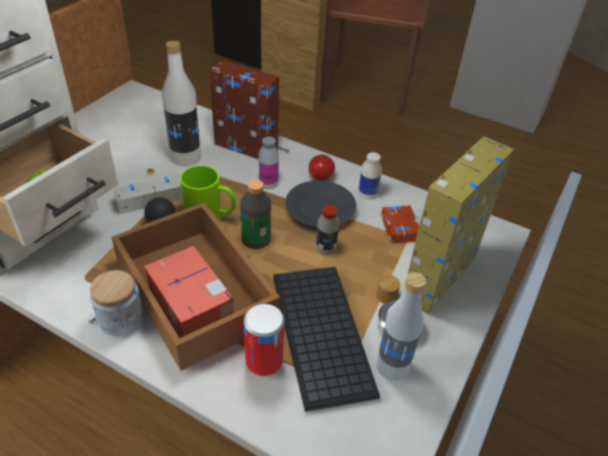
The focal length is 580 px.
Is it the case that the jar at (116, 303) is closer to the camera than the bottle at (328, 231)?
yes

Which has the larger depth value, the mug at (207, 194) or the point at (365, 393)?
mug at (207, 194)

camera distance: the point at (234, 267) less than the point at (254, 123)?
yes

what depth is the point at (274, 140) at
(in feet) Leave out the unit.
4.3

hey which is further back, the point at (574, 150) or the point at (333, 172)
point at (574, 150)

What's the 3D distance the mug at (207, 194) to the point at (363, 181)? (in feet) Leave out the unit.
1.2

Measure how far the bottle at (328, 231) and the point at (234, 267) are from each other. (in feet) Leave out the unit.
0.7

